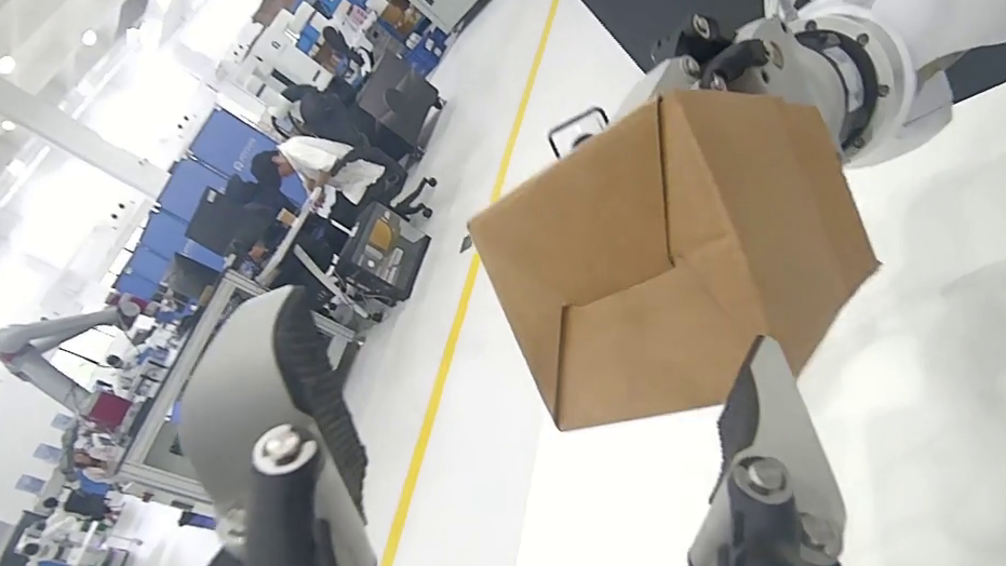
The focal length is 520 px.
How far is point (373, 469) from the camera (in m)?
2.423
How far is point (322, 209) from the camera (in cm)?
338.0
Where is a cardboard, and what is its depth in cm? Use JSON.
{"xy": [707, 226], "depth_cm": 13.2}
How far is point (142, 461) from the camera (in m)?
2.451
